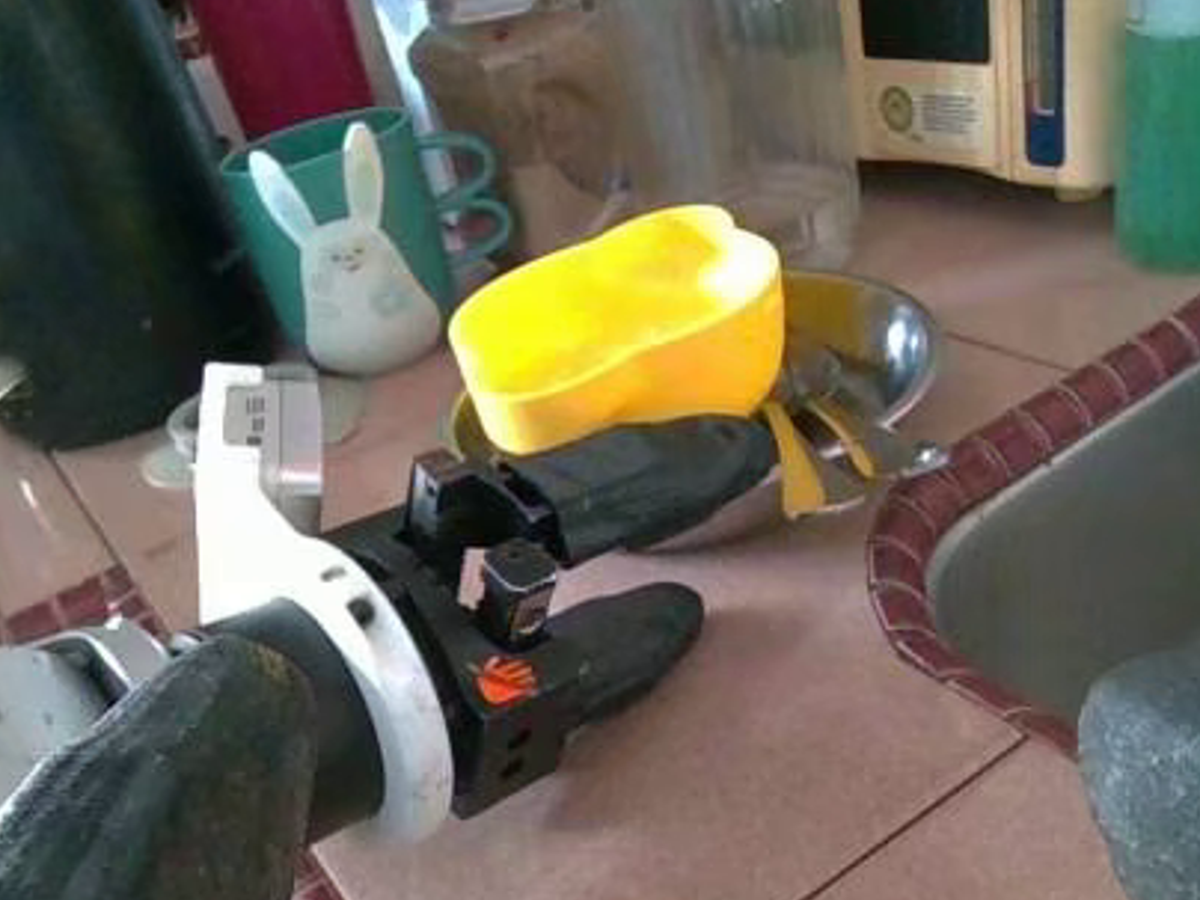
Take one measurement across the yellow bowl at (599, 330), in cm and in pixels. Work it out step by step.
Actual size: about 10.0 cm
Edges: (457, 356), (782, 298)
Size in pixels = sqrt((782 - 457)^2 + (356 - 298)^2) = 330 px
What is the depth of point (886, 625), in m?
0.302
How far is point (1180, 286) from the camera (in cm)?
41.6
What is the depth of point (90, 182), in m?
0.471
